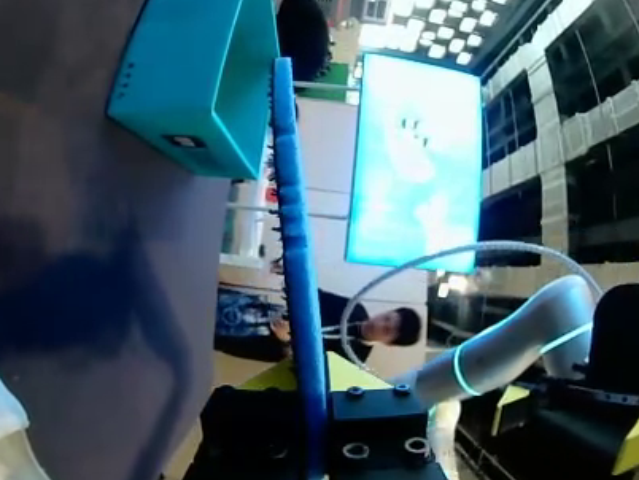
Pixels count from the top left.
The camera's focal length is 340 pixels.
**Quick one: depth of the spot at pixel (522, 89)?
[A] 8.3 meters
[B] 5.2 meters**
B

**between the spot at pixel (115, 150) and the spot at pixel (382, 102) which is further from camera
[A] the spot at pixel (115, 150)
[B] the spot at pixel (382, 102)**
B

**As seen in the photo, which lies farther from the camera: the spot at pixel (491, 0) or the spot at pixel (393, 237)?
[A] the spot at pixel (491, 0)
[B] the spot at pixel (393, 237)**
A

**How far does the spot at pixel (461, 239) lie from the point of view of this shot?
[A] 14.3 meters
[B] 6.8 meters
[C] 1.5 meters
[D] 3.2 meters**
C

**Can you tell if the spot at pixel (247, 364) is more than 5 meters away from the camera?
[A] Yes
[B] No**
B

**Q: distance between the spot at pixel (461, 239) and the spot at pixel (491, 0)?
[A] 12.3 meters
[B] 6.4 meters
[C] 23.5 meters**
B

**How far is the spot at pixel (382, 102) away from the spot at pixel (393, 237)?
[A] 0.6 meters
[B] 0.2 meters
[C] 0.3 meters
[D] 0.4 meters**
A

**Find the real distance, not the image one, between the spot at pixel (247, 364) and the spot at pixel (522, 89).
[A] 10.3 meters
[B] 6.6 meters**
B

